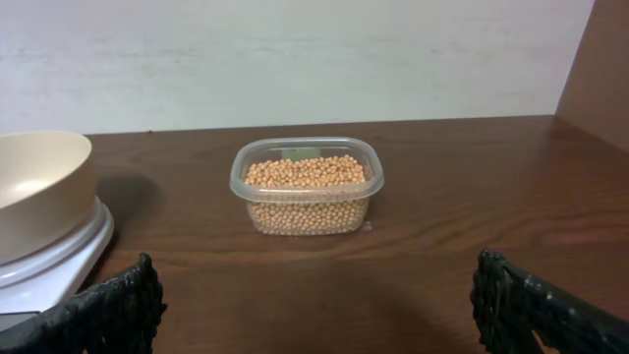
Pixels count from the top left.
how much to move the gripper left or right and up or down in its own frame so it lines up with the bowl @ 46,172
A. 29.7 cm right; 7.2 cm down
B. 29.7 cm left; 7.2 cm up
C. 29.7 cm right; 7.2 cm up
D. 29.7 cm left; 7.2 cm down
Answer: D. 29.7 cm left; 7.2 cm down
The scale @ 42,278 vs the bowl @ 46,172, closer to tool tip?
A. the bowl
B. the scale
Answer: B. the scale
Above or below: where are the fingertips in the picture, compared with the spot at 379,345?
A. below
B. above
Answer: B. above
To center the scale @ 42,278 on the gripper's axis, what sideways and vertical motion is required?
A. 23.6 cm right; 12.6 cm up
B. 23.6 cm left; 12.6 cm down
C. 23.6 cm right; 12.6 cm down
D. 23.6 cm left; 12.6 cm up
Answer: B. 23.6 cm left; 12.6 cm down
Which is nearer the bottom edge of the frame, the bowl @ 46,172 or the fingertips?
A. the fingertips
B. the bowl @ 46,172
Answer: A. the fingertips
